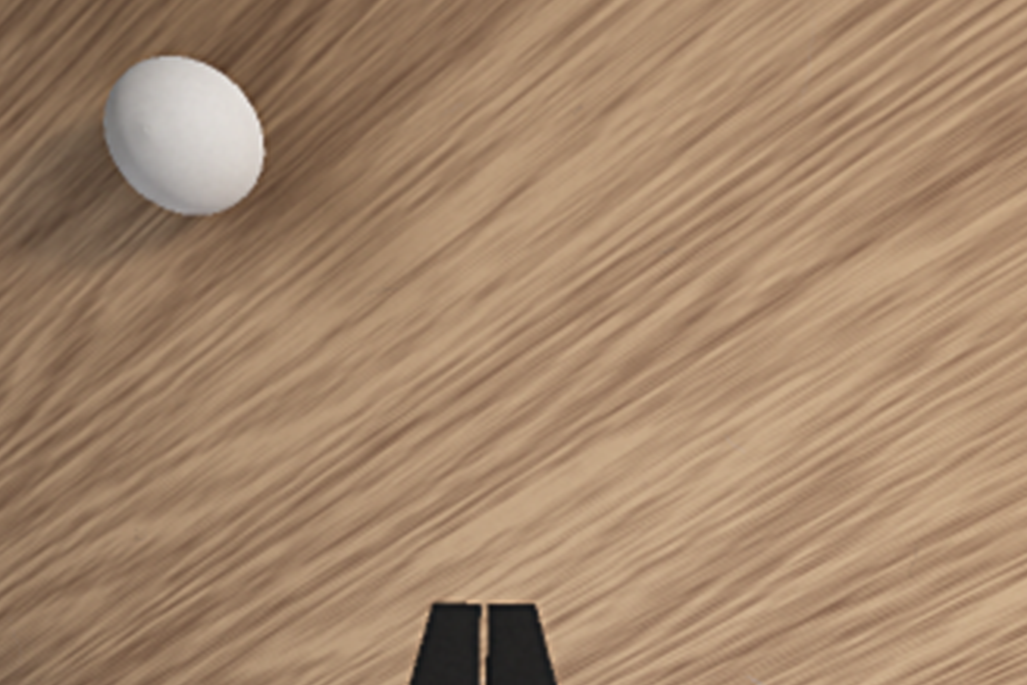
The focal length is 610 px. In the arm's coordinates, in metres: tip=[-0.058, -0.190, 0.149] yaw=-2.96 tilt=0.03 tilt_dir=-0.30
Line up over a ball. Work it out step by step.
Ball: at (183, 136)
Going straight down, the gripper lands at: (493, 453)
Offset right in the image ≈ -0.077 m
Offset up in the image ≈ 0.099 m
Image right, in the arm's axes = (cos(yaw), sin(yaw)) = (cos(-2.96), sin(-2.96)) = (-0.984, -0.181)
Image up, in the arm's axes = (-sin(yaw), cos(yaw)) = (0.181, -0.984)
Move = offset right × image right + offset up × image up = -0.077 × (-0.984, -0.181) + 0.099 × (0.181, -0.984) = (0.094, -0.083) m
Goal = tip + move = (-0.058, -0.190) + (0.094, -0.083) = (0.036, -0.273) m
Distance to move = √(0.094² + (-0.083)²) = 0.125 m
Lined up to begin with (within 0.02 m)? 0.125 ≥ 0.02, so no
